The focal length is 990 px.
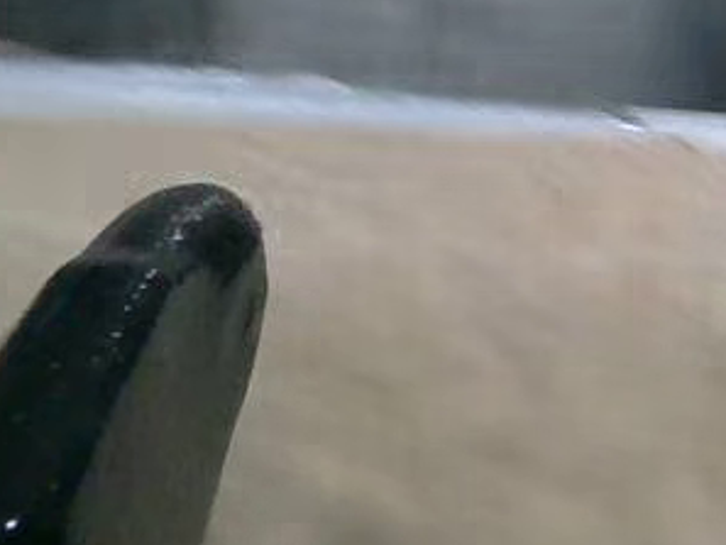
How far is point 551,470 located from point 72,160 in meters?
0.114

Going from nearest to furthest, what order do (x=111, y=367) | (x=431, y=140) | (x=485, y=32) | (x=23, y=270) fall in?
1. (x=111, y=367)
2. (x=23, y=270)
3. (x=431, y=140)
4. (x=485, y=32)

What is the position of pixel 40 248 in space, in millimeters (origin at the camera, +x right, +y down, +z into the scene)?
(-57, -5, 184)

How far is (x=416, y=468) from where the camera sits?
20.0 cm

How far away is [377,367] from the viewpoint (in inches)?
7.55

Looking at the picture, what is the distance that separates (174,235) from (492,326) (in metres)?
0.114

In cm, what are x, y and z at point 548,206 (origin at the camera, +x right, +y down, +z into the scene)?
(3.8, -1.4, 20.3)

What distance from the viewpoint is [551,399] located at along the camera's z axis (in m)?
0.197

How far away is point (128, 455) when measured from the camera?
2.72 inches

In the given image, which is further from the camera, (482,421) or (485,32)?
(485,32)

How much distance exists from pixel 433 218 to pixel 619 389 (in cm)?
5.0

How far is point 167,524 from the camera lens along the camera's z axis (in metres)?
0.078

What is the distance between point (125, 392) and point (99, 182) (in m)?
0.136

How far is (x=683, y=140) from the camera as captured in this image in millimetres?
250

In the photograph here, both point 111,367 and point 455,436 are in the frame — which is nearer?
point 111,367

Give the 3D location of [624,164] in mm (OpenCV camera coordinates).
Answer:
(60, -25, 224)

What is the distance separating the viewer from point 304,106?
246mm

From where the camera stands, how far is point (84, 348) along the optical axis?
0.071m

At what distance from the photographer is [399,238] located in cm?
19.4

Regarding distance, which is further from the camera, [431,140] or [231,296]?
[431,140]

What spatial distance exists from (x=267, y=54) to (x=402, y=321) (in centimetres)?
48.4

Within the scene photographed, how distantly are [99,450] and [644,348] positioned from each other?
0.149 meters

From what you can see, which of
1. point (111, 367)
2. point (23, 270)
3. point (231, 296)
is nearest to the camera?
point (111, 367)
